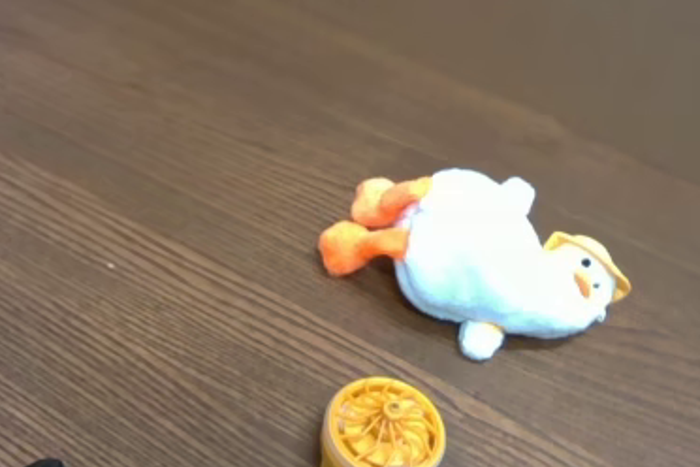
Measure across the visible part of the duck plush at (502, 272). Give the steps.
Real size ≈ 15.2 cm
Opposite edges: (359, 186), (590, 325)
Apparent size = √((590 − 359)² + (325 − 186)²) = 270 px
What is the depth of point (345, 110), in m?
0.500
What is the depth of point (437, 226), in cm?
31.1
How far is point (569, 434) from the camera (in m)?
0.308
